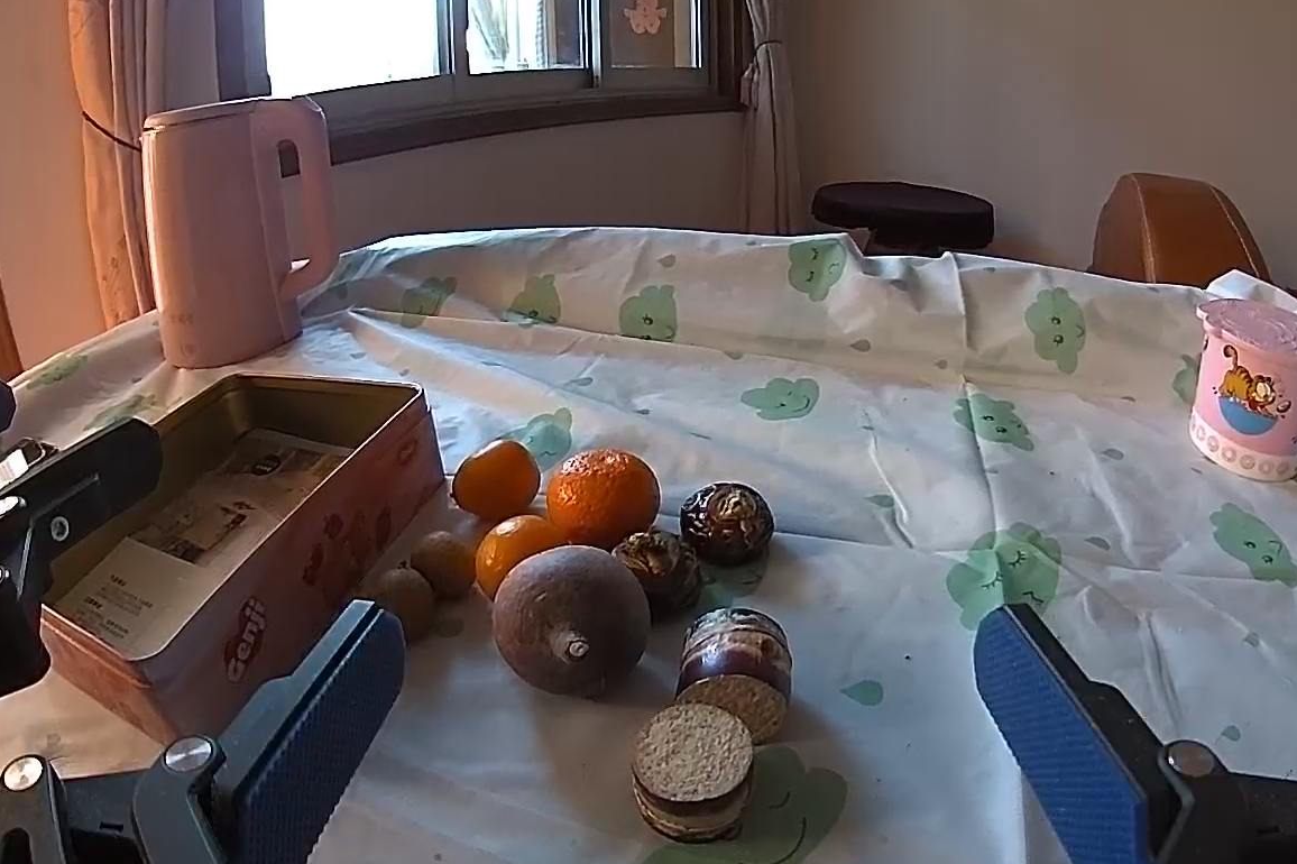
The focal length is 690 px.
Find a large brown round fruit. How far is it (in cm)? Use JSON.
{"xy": [570, 614], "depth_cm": 19.2}
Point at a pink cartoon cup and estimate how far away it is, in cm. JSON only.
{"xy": [1269, 366], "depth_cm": 27.6}
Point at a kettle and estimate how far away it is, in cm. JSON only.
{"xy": [228, 279], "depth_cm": 46.3}
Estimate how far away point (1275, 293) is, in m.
0.400
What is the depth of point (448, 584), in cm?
24.4
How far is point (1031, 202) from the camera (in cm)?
217.1
